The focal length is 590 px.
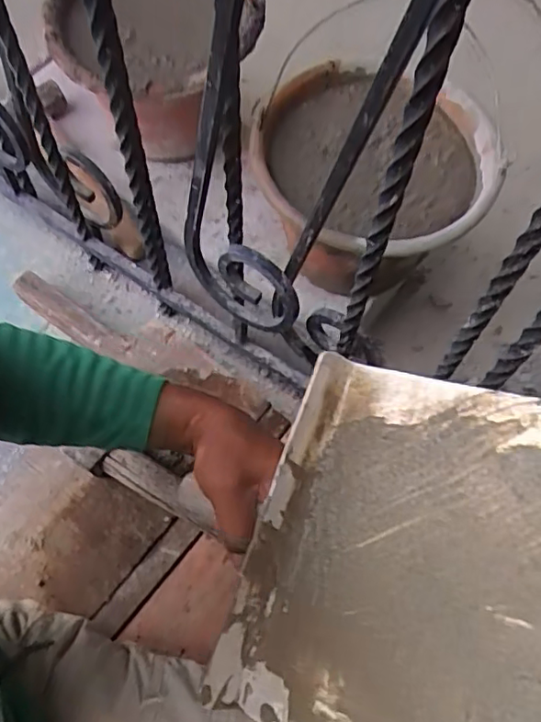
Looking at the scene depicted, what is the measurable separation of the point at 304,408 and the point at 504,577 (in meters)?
0.151

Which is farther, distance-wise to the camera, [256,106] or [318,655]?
[256,106]

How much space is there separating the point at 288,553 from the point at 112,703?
165 mm

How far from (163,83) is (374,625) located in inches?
22.73

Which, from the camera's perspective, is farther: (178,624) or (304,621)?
(178,624)

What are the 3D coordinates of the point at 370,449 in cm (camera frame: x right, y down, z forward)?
(6.7, 6.0, 39.5)

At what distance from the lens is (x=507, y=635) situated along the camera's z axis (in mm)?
309

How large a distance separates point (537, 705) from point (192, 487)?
0.849 feet

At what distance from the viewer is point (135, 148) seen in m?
0.494

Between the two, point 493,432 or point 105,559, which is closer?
point 493,432

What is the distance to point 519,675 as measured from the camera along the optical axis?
11.71 inches

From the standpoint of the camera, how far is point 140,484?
0.571m

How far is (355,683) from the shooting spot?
1.133 ft

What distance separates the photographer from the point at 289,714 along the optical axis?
0.362 m

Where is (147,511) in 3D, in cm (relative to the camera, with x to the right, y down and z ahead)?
(-12.4, 15.1, 58.2)

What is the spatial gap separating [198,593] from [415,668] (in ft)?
0.902

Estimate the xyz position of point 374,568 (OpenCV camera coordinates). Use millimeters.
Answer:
(65, 130, 364)

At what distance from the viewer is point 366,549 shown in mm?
372

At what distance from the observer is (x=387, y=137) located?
0.651m

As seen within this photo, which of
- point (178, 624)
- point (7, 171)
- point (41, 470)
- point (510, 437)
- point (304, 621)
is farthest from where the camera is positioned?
point (7, 171)

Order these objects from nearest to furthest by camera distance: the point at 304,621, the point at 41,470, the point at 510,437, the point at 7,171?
1. the point at 510,437
2. the point at 304,621
3. the point at 41,470
4. the point at 7,171

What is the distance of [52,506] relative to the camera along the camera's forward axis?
1.954 feet

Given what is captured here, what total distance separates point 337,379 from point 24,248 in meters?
0.520
